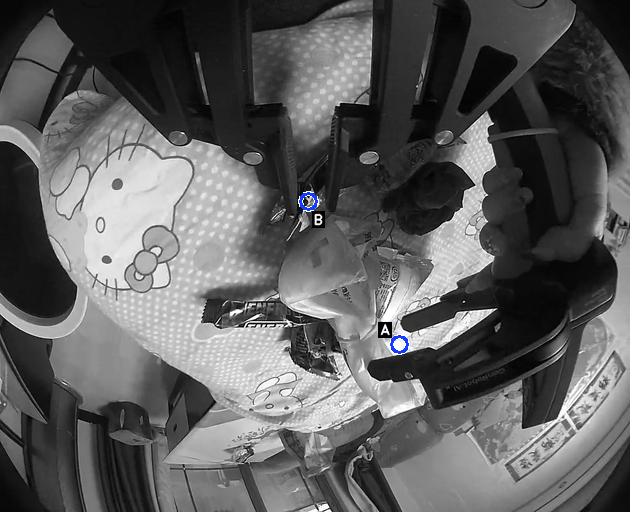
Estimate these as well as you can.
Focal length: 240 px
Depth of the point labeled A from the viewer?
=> Estimated at 17.7 centimeters.
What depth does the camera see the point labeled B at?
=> Looks like 12.0 centimeters.
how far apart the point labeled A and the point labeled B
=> Straight line: 13.2 centimeters.
